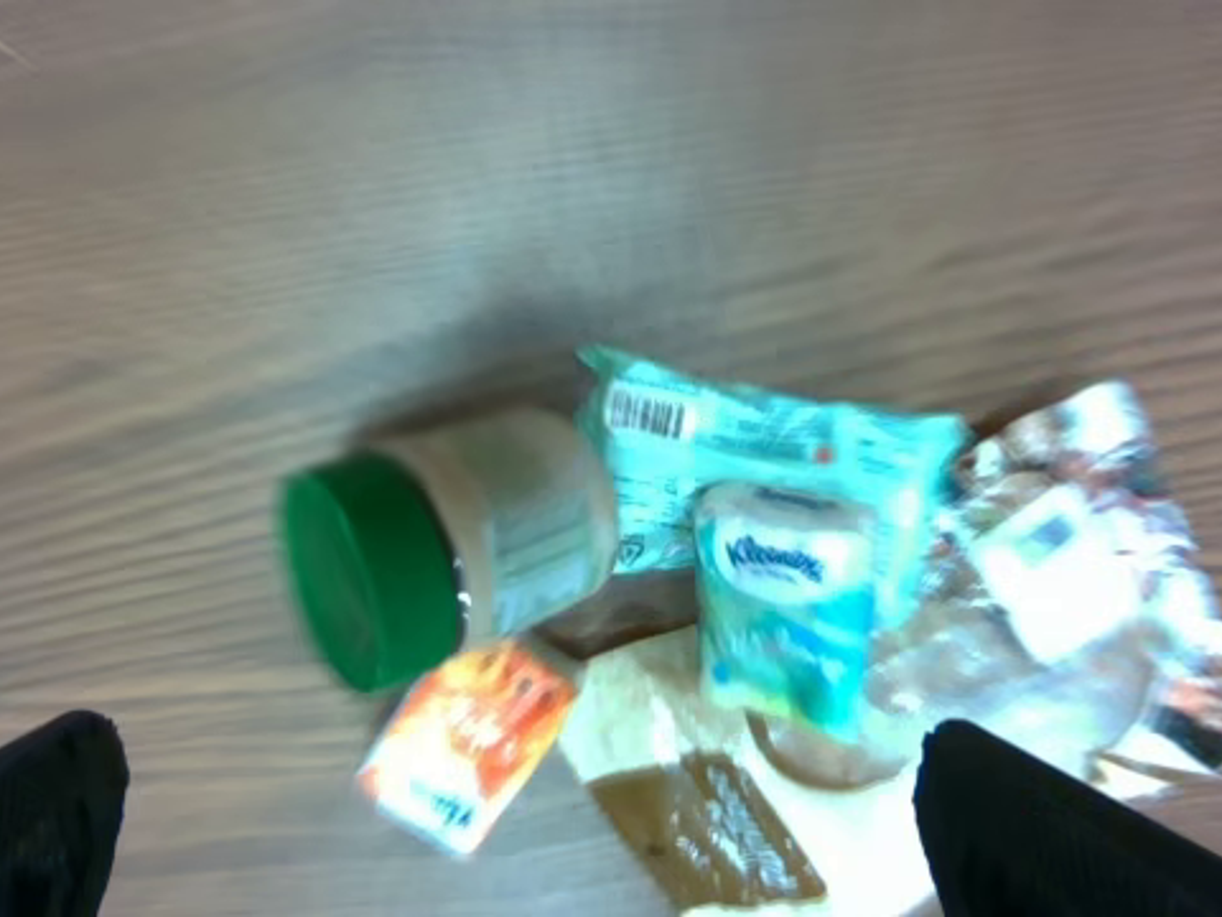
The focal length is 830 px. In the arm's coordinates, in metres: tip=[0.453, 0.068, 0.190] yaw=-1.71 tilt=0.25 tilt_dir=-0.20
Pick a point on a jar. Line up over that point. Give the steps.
Jar: pixel (449, 526)
Where the gripper would land: (520, 501)
Gap right in the image ≈ -0.018 m
Gap up in the image ≈ -0.003 m
Image right, in the arm's axes = (cos(yaw), sin(yaw)) = (cos(-1.71), sin(-1.71)) = (-0.139, -0.990)
Image up, in the arm's axes = (-sin(yaw), cos(yaw)) = (0.990, -0.139)
Move = gap right × image right + gap up × image up = -0.018 × (-0.139, -0.990) + (-0.003) × (0.990, -0.139) = (0.000, 0.018) m
Target = tip + move = (0.453, 0.068) + (0.000, 0.018) = (0.453, 0.086) m
Length of the move = √(0.000² + 0.018²) = 0.018 m
Lined up before moving (within 0.02 m)? 0.018 < 0.02, so yes
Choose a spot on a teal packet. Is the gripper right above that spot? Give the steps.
Teal packet: pixel (782, 538)
Where the gripper would land: (520, 501)
Gap right in the image ≈ 0.072 m
Gap up in the image ≈ -0.011 m
Image right, in the arm's axes = (cos(yaw), sin(yaw)) = (cos(-1.71), sin(-1.71)) = (-0.139, -0.990)
Image up, in the arm's axes = (-sin(yaw), cos(yaw)) = (0.990, -0.139)
Move = gap right × image right + gap up × image up = 0.072 × (-0.139, -0.990) + (-0.011) × (0.990, -0.139) = (-0.021, -0.070) m
Target = tip + move = (0.453, 0.068) + (-0.021, -0.070) = (0.432, -0.002) m
Length of the move = √((-0.021)² + (-0.070)²) = 0.073 m
Lined up (within 0.02 m)? 0.073 ≥ 0.02, so no
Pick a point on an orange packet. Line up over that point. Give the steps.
Orange packet: pixel (472, 729)
Where the gripper would land: (520, 501)
Gap right in the image ≈ -0.016 m
Gap up in the image ≈ -0.090 m
Image right, in the arm's axes = (cos(yaw), sin(yaw)) = (cos(-1.71), sin(-1.71)) = (-0.139, -0.990)
Image up, in the arm's axes = (-sin(yaw), cos(yaw)) = (0.990, -0.139)
Move = gap right × image right + gap up × image up = -0.016 × (-0.139, -0.990) + (-0.090) × (0.990, -0.139) = (-0.087, 0.028) m
Target = tip + move = (0.453, 0.068) + (-0.087, 0.028) = (0.366, 0.096) m
Length of the move = √((-0.087)² + 0.028²) = 0.091 m
Lined up before moving (within 0.02 m)? 0.091 ≥ 0.02, so no
